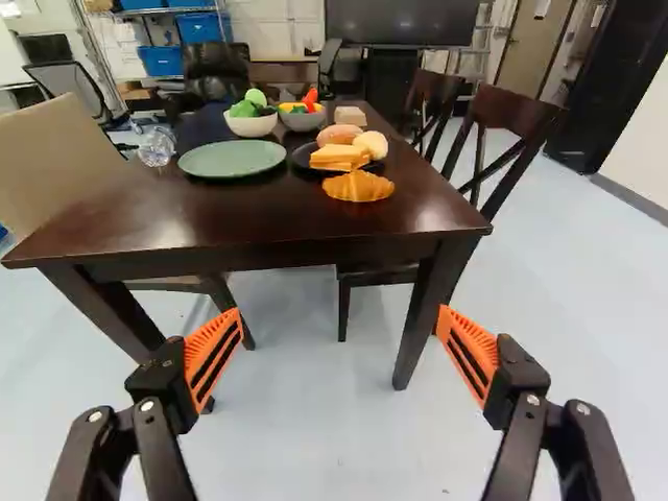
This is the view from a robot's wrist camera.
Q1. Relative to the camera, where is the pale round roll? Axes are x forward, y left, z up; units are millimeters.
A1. (626, -71, 302)

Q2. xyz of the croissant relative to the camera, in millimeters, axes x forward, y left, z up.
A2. (473, -31, 142)

